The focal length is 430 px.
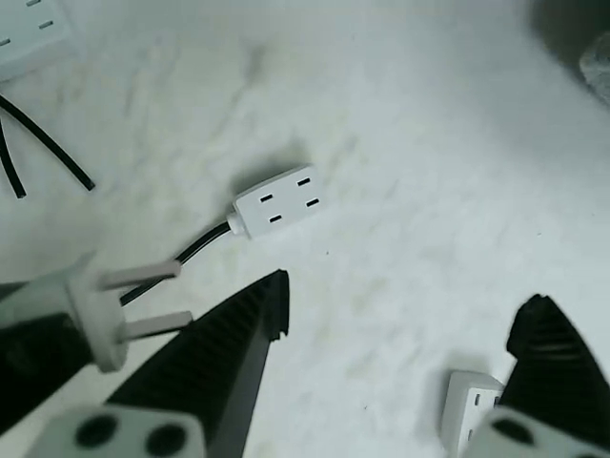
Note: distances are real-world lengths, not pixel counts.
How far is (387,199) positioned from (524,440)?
19.7 centimetres

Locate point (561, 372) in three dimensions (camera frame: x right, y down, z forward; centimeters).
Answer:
(5.3, 3.0, 9.1)

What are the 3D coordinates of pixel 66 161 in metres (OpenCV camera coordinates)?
(-0.133, -0.036, 0.232)

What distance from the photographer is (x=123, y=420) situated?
74 mm

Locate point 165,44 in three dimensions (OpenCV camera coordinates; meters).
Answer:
(-0.081, -0.102, 0.238)

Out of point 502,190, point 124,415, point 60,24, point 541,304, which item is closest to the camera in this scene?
point 124,415

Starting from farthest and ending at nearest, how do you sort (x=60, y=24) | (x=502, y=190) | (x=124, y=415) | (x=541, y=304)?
1. (x=502, y=190)
2. (x=60, y=24)
3. (x=541, y=304)
4. (x=124, y=415)

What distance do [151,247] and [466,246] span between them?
7.47 inches

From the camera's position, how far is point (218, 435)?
78 mm

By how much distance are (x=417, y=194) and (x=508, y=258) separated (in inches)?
2.87

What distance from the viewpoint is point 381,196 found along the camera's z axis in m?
0.261

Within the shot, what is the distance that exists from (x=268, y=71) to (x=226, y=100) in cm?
2.9

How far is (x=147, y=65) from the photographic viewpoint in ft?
0.778

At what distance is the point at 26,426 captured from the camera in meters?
0.241

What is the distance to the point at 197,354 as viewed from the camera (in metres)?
0.094

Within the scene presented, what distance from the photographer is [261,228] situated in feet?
0.795

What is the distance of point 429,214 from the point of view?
266mm

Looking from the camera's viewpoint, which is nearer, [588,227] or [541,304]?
[541,304]

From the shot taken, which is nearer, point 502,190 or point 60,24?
point 60,24

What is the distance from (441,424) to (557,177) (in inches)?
6.80

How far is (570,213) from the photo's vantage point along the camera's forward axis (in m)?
0.279

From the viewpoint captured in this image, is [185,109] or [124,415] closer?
[124,415]

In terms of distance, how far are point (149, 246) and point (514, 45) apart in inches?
9.86
